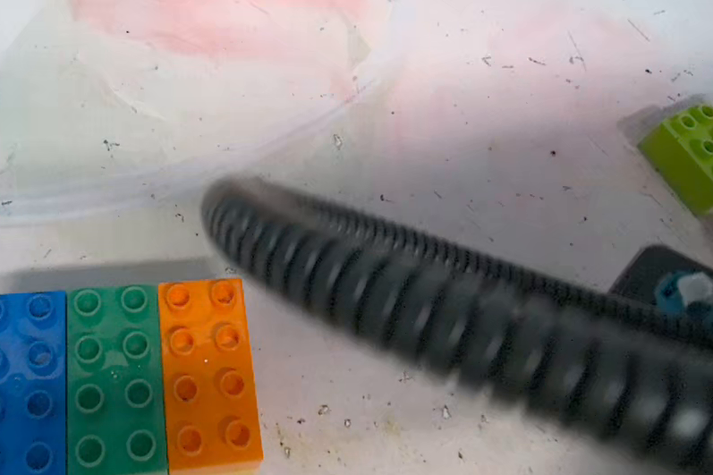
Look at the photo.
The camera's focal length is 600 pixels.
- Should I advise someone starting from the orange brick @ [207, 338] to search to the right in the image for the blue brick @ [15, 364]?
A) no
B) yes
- A
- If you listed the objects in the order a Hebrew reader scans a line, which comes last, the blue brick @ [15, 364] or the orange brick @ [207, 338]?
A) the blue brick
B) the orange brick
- A
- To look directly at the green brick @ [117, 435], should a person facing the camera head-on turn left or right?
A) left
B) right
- B
